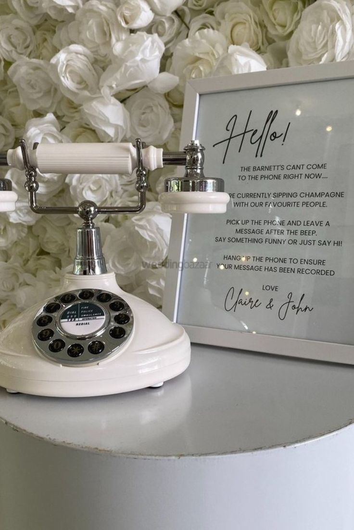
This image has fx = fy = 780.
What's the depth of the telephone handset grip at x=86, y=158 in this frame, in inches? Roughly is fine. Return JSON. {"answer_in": 26}
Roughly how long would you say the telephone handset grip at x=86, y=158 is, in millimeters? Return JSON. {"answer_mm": 130}
